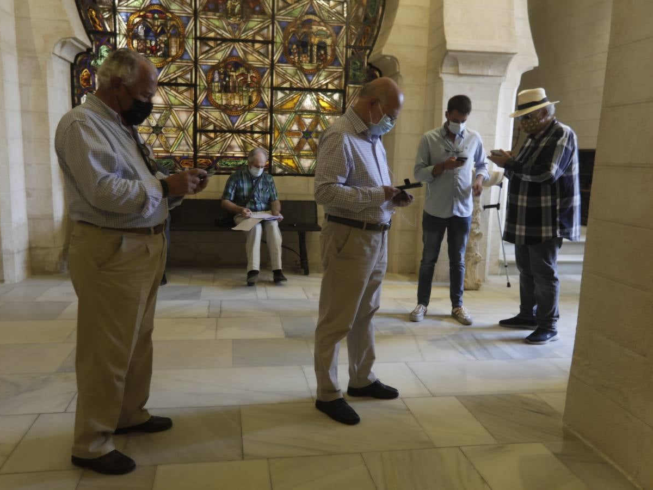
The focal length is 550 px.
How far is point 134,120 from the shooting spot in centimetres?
240

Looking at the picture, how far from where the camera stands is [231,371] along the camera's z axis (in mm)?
3545

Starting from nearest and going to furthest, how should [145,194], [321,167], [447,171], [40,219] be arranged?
[145,194] → [321,167] → [447,171] → [40,219]

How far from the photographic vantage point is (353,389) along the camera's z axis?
323 centimetres

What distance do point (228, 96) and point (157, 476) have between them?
5.29 metres

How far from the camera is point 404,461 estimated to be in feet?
8.42

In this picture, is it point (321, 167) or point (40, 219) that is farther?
point (40, 219)

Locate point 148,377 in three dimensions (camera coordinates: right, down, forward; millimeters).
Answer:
(-891, 664, 2723)

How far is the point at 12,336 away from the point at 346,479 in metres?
2.98

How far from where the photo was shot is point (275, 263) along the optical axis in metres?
6.10

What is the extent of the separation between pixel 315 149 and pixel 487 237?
7.78 ft

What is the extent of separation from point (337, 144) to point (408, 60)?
4045 millimetres

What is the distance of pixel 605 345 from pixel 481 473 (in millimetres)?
845

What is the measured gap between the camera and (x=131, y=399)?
105 inches

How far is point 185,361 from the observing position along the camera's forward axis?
369 cm

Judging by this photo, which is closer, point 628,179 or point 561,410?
point 628,179

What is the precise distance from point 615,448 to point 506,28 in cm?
467

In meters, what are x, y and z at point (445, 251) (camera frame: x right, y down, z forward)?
(1.36, 0.07, 6.32)

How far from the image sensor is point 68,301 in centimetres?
503

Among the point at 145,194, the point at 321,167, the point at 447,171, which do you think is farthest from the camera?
the point at 447,171

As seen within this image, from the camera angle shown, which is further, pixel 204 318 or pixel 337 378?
pixel 204 318

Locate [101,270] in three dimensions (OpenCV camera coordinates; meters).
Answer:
(-0.94, 0.11, 2.26)

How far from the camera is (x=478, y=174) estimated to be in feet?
15.7
